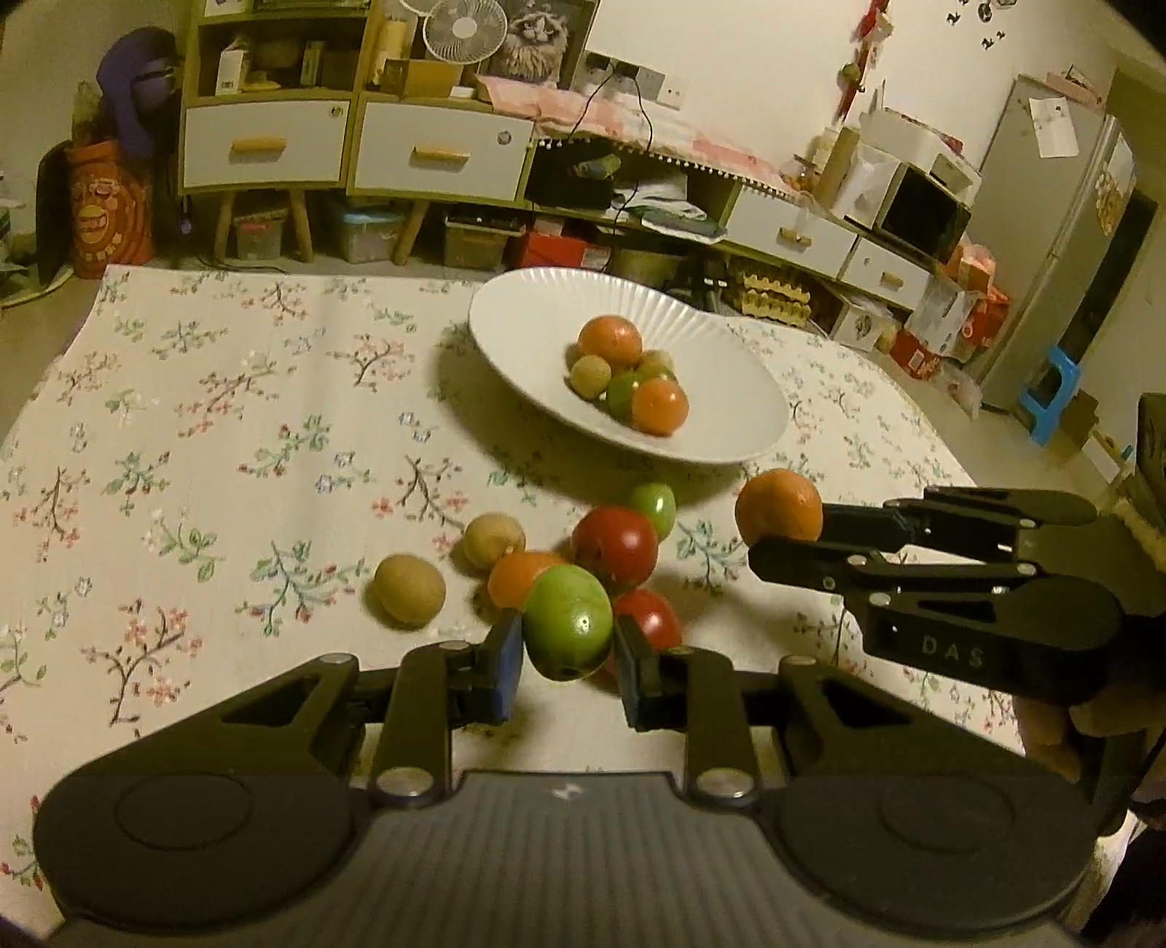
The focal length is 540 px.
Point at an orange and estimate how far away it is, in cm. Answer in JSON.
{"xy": [779, 502], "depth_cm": 19.9}
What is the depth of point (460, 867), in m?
0.05
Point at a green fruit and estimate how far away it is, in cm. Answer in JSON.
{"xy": [568, 607], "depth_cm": 14.7}
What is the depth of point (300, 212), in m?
0.97
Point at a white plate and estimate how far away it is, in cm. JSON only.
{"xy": [528, 314], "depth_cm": 34.5}
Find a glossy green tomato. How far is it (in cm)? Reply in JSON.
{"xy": [625, 383], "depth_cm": 31.4}
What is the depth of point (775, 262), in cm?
135.5
